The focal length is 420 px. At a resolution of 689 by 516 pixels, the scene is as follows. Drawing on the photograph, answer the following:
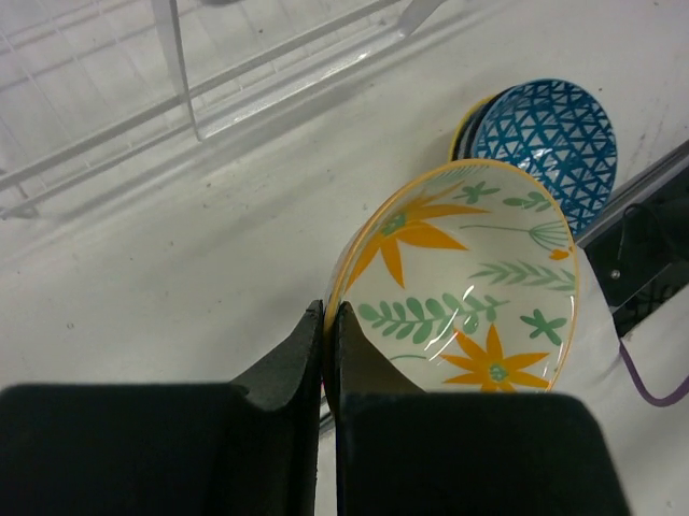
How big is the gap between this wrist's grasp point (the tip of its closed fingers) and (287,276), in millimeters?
186

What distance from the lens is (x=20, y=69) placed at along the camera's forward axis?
0.269 m

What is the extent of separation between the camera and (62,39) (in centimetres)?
27.5

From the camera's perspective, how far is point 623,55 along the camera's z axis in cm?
42.5

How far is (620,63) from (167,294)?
1.582ft

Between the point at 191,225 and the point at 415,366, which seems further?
the point at 191,225

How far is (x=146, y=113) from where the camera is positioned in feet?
0.948

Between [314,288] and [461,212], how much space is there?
179mm

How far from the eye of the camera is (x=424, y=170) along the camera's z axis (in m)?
0.361

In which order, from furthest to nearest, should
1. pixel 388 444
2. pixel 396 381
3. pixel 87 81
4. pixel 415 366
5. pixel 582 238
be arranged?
pixel 582 238
pixel 87 81
pixel 415 366
pixel 396 381
pixel 388 444

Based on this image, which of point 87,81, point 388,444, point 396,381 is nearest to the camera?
point 388,444

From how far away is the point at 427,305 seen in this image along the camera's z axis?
194 mm

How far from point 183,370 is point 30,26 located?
251 millimetres

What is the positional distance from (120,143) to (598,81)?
0.438 m

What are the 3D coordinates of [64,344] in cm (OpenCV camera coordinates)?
(-19.7, 5.7, 28.4)

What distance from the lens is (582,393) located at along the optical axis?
42.5 centimetres

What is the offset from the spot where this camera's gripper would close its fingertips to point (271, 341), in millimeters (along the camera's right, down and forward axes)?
(-54, 38, 180)

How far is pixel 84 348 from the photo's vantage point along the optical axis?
288mm

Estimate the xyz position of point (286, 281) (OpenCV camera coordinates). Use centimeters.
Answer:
(-5.0, 1.6, 32.9)

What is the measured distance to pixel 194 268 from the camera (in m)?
0.308

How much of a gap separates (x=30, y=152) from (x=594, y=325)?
1.650ft

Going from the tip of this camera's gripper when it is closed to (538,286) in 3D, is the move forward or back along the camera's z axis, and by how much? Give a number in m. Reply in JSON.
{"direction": "forward", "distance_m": 0.042}

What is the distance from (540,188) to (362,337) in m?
0.104

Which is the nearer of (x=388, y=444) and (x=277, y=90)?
(x=388, y=444)

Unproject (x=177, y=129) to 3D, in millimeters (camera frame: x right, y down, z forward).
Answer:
(-125, -95, 300)

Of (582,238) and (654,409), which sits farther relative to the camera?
(654,409)

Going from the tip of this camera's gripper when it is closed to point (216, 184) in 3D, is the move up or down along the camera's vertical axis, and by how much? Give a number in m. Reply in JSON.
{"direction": "up", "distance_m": 0.081}
